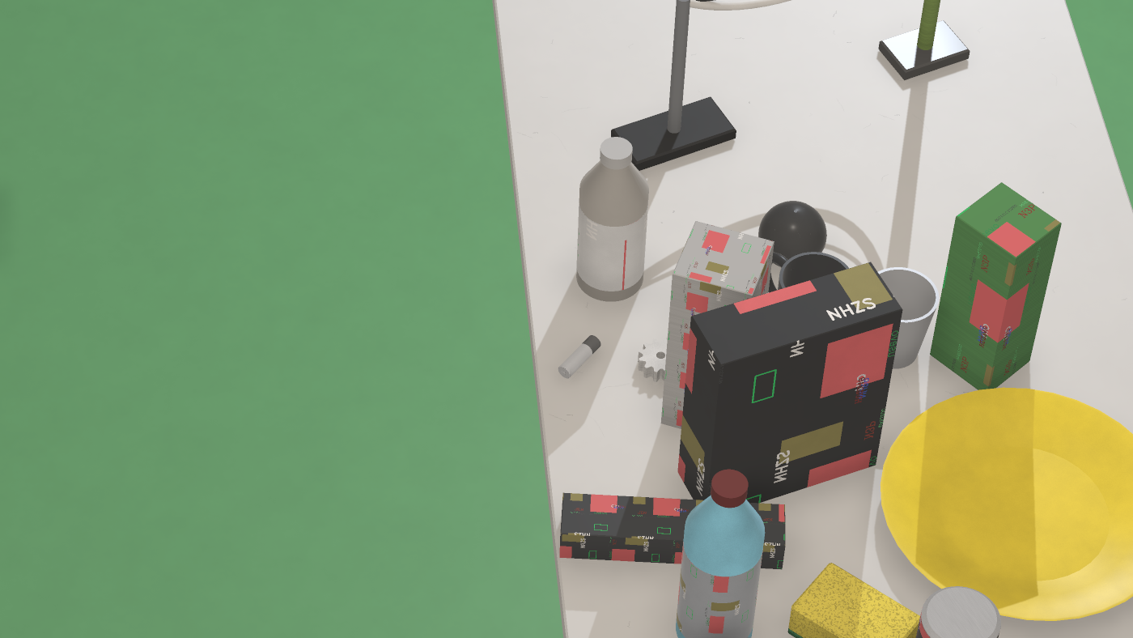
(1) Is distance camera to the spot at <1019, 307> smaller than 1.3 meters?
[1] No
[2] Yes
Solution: 1
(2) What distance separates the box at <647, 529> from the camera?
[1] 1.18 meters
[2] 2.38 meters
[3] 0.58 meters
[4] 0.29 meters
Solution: 2
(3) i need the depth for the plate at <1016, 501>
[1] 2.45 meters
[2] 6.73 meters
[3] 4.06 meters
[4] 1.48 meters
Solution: 1
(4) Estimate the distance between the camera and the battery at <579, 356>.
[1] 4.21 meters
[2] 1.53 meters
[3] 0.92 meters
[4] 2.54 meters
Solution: 4
